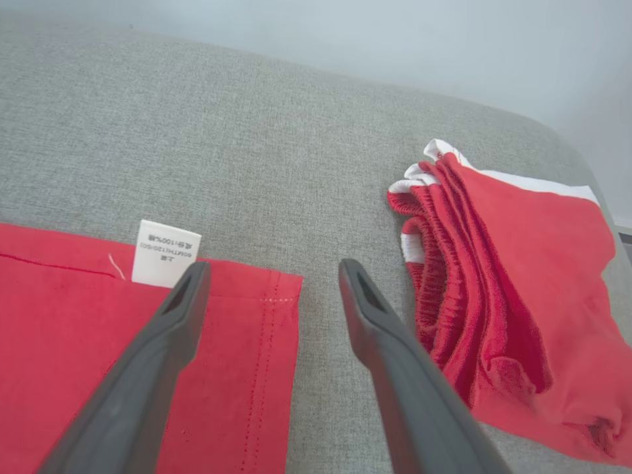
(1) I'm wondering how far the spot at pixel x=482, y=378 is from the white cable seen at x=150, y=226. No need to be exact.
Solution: This photo doesn't show any white cable.
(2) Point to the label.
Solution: x=164, y=253
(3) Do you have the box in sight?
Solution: Nope.
